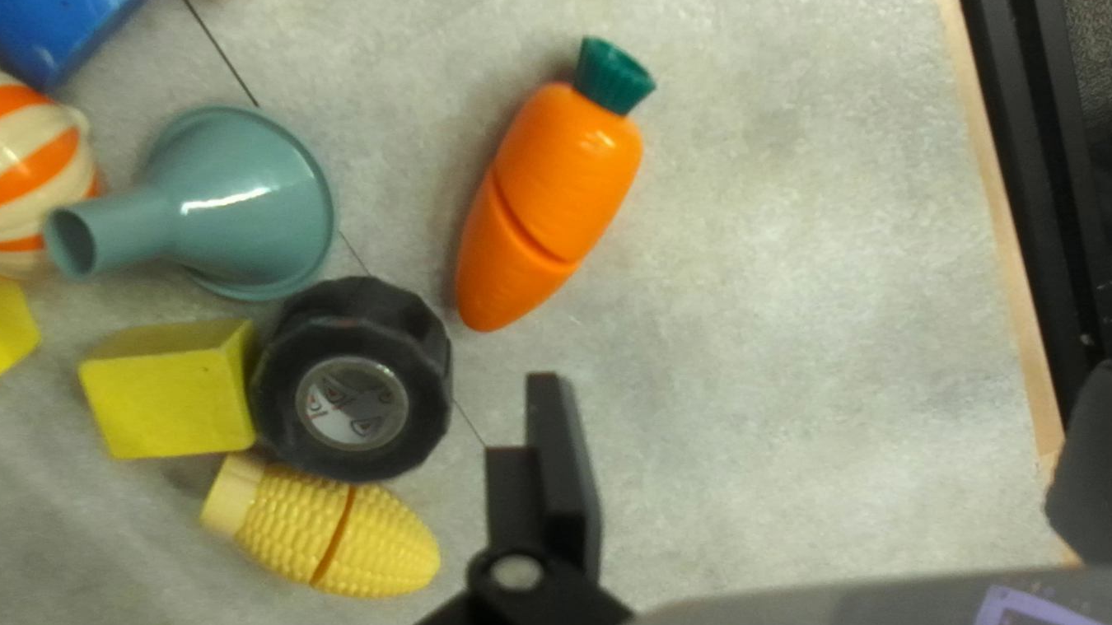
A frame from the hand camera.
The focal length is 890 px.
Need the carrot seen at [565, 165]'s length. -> roughly 81 mm
